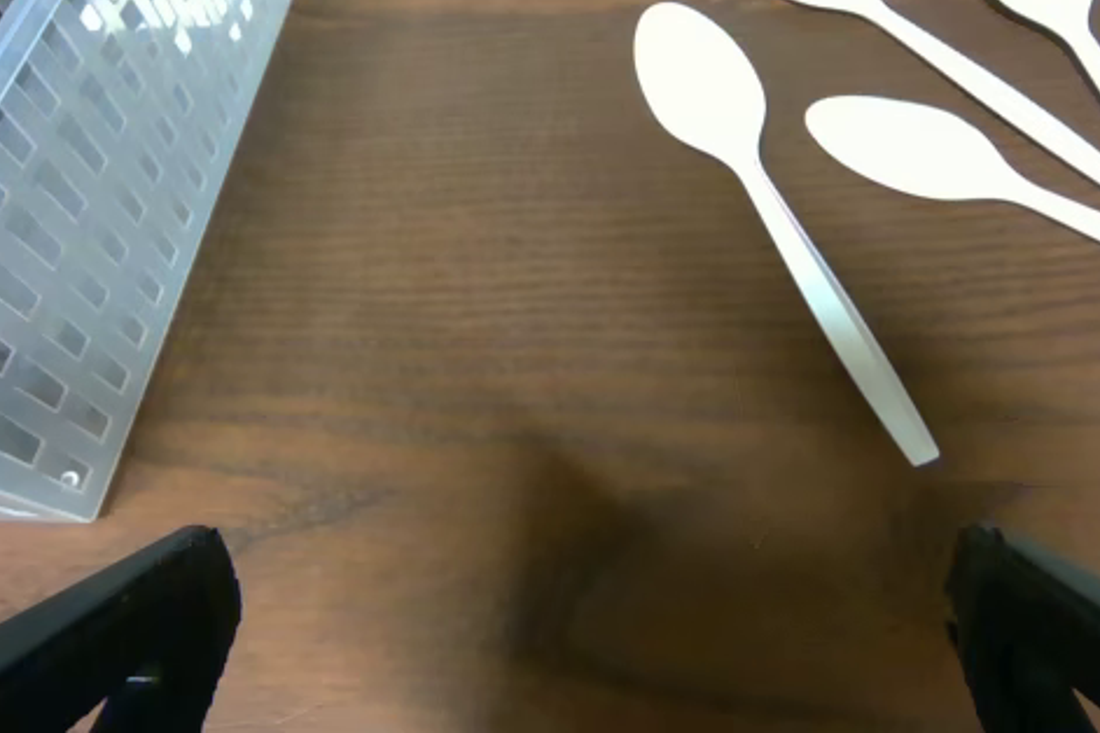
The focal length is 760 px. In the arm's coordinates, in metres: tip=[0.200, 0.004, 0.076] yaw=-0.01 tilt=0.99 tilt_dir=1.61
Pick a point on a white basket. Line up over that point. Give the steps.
White basket: at (36, 145)
Where the gripper would land: (603, 673)
Offset right in the picture ≈ -0.126 m
Offset up in the picture ≈ 0.101 m
Picture right, in the arm's axes = (cos(yaw), sin(yaw)) = (cos(-0.01), sin(-0.01)) = (1.000, -0.010)
Picture up, in the arm's axes = (-sin(yaw), cos(yaw)) = (0.010, 1.000)
Move = offset right × picture right + offset up × picture up = -0.126 × (1.000, -0.010) + 0.101 × (0.010, 1.000) = (-0.125, 0.102) m
Target = tip + move = (0.200, 0.004) + (-0.125, 0.102) = (0.075, 0.106) m
Length of the move = √((-0.125)² + 0.102²) = 0.161 m
Lined up to begin with (within 0.02 m)? 0.161 ≥ 0.02, so no
